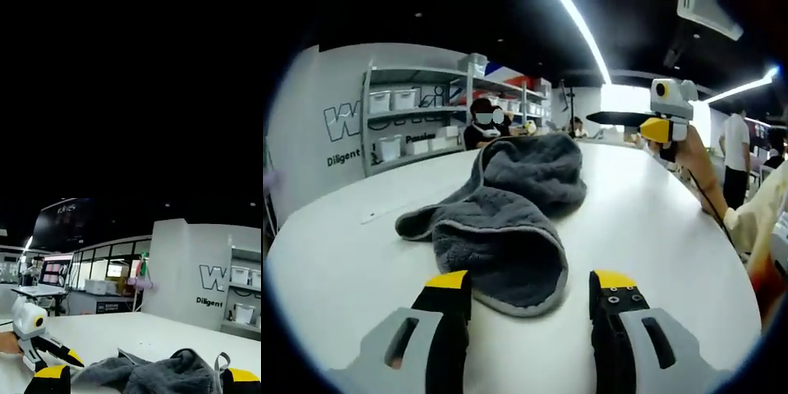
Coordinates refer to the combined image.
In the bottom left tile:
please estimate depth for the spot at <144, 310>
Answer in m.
3.025 m.

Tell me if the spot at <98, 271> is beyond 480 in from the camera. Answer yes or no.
No.

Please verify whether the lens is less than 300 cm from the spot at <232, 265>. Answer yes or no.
Yes.

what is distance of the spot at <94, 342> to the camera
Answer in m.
0.476 m.

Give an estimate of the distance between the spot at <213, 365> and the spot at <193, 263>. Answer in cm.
255.9 cm.

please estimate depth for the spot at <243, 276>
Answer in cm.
148.8 cm.

